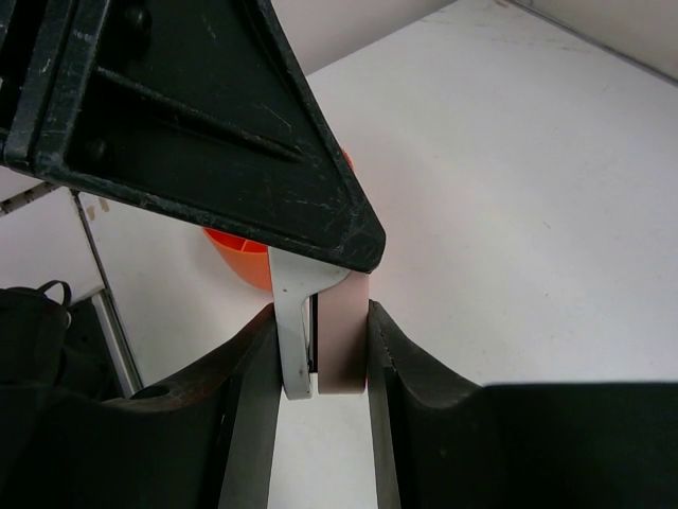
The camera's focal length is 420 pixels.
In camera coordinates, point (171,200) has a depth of 9.5 centimeters.
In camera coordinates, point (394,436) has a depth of 3.1 centimeters.
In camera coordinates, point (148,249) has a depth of 48.2 centimeters.
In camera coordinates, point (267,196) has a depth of 10.5 centimeters.
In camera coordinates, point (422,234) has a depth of 44.2 centimeters.
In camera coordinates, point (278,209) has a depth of 10.6 centimeters.
